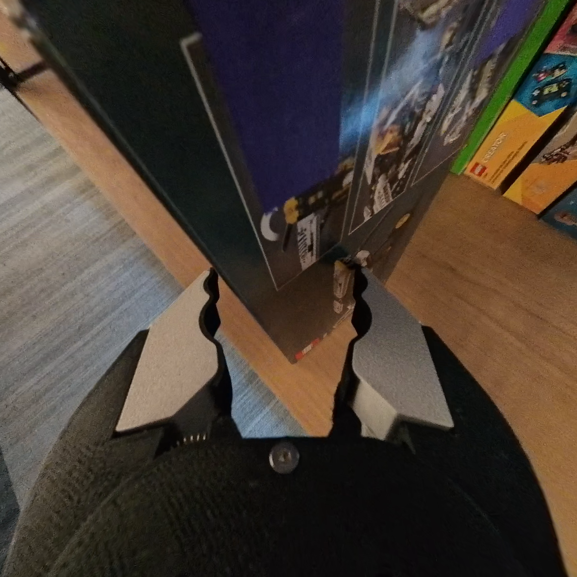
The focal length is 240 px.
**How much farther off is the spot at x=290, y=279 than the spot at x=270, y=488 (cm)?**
Looks like 6.5 centimetres.

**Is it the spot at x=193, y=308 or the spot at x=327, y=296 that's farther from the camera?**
The spot at x=327, y=296, by depth.

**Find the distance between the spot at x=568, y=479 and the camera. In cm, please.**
I'd estimate 19.6 centimetres.

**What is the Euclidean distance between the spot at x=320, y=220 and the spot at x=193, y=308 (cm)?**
I get 6.2 centimetres.

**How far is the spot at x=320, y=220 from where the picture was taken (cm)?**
Its depth is about 9.3 centimetres.

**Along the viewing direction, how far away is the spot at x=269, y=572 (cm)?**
Around 3.7 centimetres.

